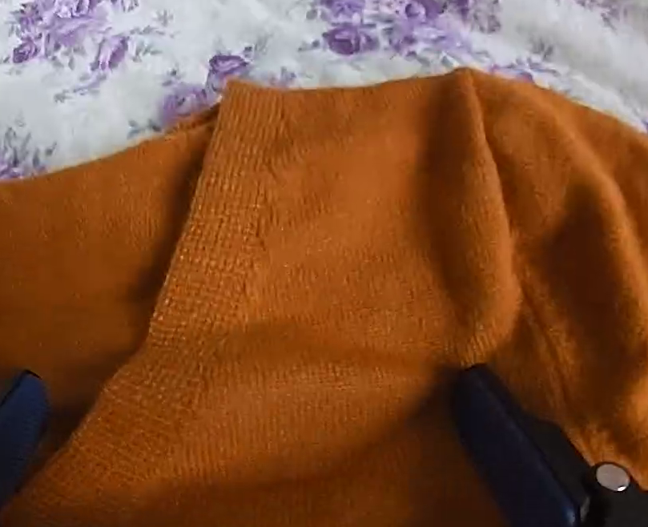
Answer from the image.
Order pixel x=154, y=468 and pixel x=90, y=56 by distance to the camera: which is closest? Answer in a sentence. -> I'd say pixel x=154, y=468.
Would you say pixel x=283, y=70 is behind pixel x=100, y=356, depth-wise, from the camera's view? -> Yes.
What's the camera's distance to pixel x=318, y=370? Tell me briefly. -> Approximately 3.9 inches.
